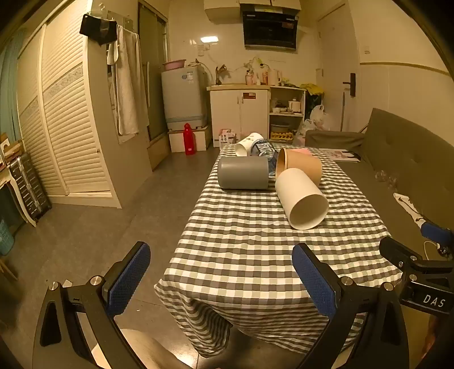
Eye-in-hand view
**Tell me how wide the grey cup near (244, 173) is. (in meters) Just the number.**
0.068

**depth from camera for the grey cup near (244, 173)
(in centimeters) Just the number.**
34.5

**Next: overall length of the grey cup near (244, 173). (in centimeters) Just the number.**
10.3

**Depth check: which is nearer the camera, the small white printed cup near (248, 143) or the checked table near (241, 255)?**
checked table

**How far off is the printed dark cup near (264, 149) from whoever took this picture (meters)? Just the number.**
0.411

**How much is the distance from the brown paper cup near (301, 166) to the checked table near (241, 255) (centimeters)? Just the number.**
21.4

